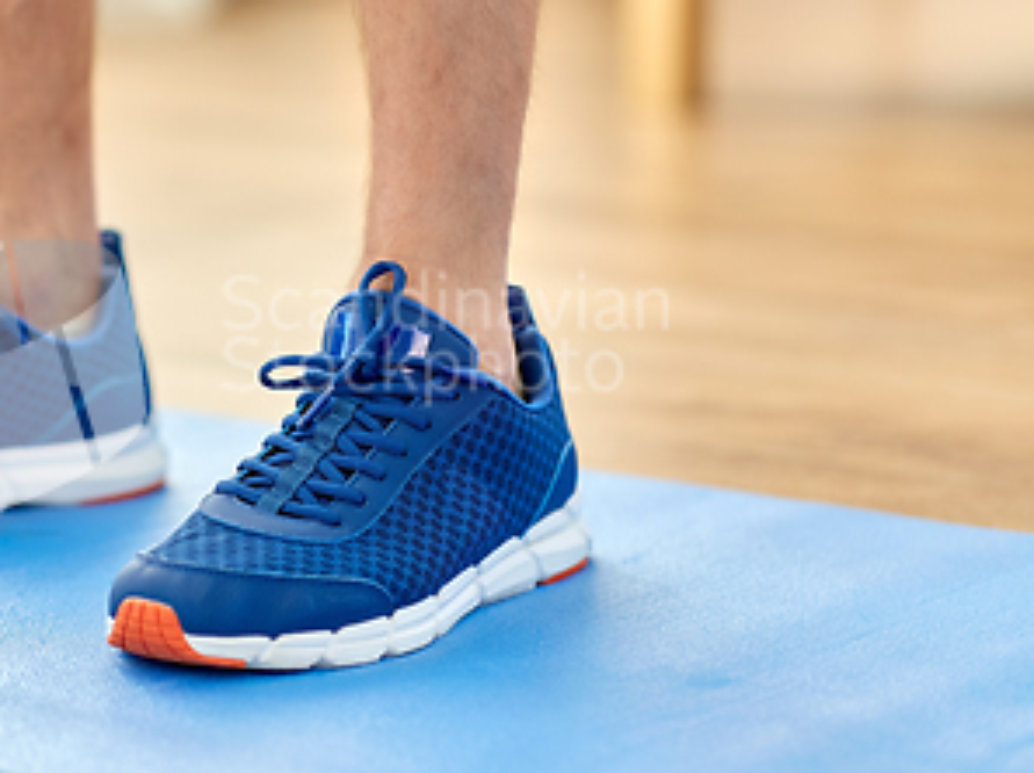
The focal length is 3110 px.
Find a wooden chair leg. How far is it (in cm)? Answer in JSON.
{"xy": [659, 19], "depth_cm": 286.4}
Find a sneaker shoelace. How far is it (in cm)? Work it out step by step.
Position in the image: (370, 412)
Opposite edges: (259, 503), (412, 332)
Size in pixels = sqrt((412 - 259)^2 + (503 - 332)^2) = 229 px
Actual size: about 9.4 cm
Depth = focal length * actual size / size in pixels = 3110 * 9.4 / 229 = 127.7 cm
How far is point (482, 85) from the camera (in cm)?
130.1
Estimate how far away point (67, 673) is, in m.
1.228
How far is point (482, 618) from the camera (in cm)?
128.6
